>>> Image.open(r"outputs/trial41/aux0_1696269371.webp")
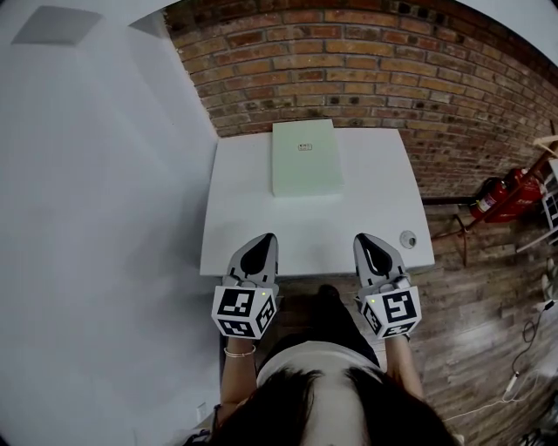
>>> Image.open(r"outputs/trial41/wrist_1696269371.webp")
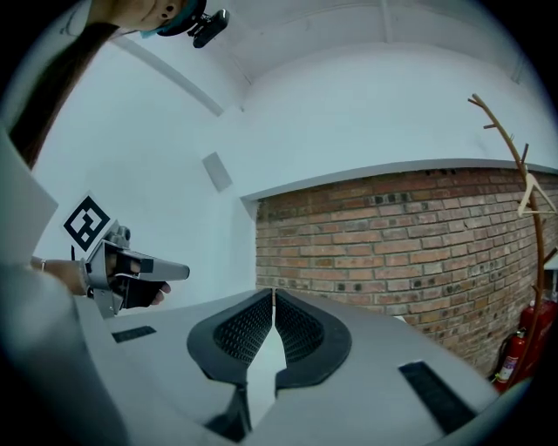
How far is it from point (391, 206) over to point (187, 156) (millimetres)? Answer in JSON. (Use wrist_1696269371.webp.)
{"result_mm": 1120}
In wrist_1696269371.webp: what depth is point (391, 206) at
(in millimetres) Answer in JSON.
{"result_mm": 519}
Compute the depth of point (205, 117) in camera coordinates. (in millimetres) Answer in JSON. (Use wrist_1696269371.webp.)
{"result_mm": 732}
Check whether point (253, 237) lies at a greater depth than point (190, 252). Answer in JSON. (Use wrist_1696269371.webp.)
{"result": true}
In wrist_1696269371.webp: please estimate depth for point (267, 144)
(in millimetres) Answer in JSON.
{"result_mm": 768}
